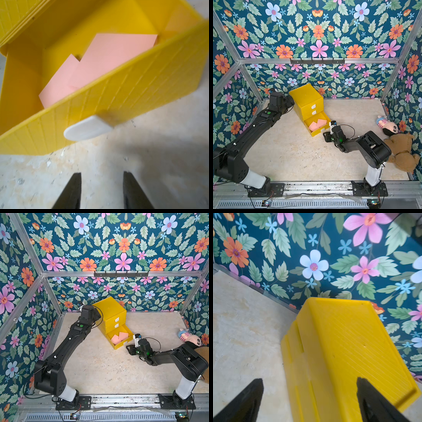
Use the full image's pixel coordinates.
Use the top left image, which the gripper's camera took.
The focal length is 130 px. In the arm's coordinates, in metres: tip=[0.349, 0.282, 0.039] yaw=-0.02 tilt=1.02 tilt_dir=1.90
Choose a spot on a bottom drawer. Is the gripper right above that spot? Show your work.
Bottom drawer: pixel (20, 78)
Going straight down, the gripper lands at: (114, 179)
Offset right in the picture ~ -0.112 m
Offset up in the picture ~ 0.114 m
Picture right, in the arm's axes = (cos(yaw), sin(yaw)) = (cos(-0.02), sin(-0.02)) = (1.000, -0.020)
Picture up, in the arm's axes = (-sin(yaw), cos(yaw)) = (0.020, 1.000)
Move = offset right * picture right + offset up * picture up = -0.112 * (1.000, -0.020) + 0.114 * (0.020, 1.000) = (-0.110, 0.116) m
Target = tip + move = (0.349, 0.282) + (-0.110, 0.116) = (0.239, 0.398) m
Length of the move = sqrt((-0.110)**2 + 0.116**2) = 0.160 m
Lined up (within 0.02 m)? 0.160 >= 0.02, so no
